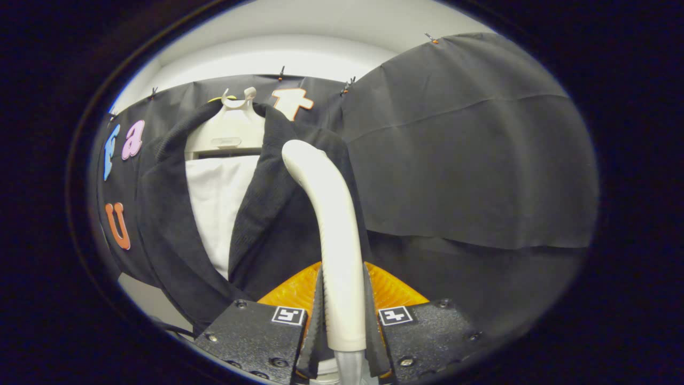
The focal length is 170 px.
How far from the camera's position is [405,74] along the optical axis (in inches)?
15.78

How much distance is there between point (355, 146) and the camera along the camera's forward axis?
26.64 inches

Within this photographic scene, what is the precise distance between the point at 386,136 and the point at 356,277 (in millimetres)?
522

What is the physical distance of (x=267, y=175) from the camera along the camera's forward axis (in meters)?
0.185

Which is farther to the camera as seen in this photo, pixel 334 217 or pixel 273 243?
pixel 273 243

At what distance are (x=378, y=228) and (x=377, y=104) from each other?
512mm

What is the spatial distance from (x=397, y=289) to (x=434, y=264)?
0.399m

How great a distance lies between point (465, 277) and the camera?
30.9 centimetres

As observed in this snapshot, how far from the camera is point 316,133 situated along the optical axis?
0.820 ft

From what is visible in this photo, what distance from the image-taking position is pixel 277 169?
0.191 metres

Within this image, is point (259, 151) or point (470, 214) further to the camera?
point (470, 214)

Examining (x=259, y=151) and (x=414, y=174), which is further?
(x=414, y=174)

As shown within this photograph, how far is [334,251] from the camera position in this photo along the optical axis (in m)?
0.107

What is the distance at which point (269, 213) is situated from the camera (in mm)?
184

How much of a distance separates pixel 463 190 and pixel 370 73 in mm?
657

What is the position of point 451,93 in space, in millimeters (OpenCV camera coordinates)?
(268, -301, 296)

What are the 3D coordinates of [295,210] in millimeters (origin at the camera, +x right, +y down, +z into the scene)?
(-63, 21, 207)
